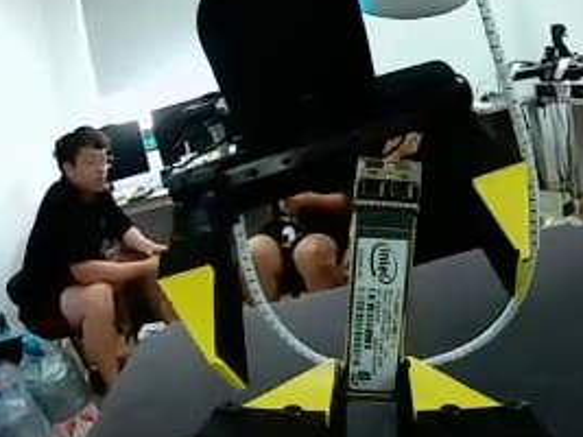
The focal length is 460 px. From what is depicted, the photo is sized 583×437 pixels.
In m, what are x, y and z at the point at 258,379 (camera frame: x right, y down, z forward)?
(-0.040, 0.176, 0.485)

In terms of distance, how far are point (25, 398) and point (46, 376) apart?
5.13 inches

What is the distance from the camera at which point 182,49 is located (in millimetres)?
2708

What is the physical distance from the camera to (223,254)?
16.4 centimetres

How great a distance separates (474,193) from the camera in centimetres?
13.8

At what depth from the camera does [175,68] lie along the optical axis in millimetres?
2742

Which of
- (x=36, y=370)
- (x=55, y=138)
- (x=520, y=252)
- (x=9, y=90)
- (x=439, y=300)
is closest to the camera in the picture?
(x=520, y=252)

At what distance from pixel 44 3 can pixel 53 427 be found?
2.711m

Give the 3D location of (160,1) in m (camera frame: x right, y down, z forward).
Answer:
(-0.887, -1.357, 2.636)

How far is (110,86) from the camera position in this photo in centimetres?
279.5

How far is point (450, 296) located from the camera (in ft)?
1.754

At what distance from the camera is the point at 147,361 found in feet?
1.920

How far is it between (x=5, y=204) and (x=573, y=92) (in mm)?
3062

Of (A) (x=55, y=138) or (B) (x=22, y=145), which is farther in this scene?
(A) (x=55, y=138)

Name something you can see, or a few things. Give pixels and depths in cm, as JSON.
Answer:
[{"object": "module", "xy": [381, 252], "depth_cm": 11.1}]

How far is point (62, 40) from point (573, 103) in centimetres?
316.6

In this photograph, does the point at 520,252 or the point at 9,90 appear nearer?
the point at 520,252

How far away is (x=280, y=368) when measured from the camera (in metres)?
0.497
